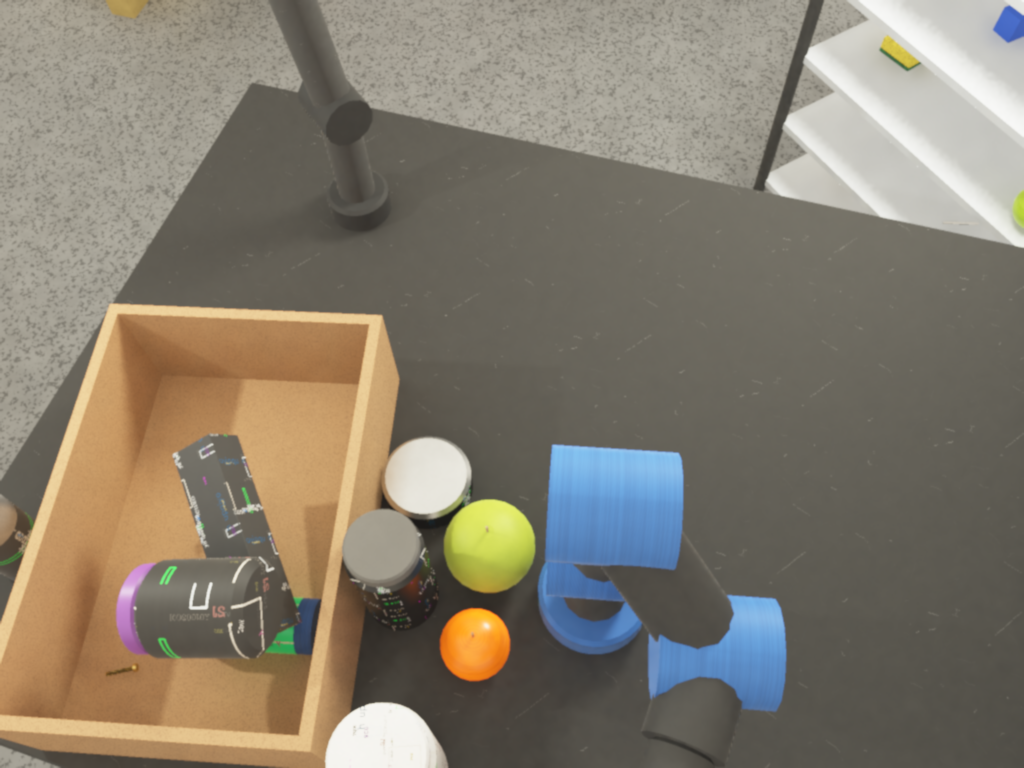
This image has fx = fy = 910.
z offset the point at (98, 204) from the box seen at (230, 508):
112.4 centimetres
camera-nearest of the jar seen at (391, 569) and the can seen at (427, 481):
The jar
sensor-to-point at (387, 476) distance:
86.1 centimetres
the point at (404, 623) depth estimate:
79.9 centimetres
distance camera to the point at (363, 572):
70.6 centimetres
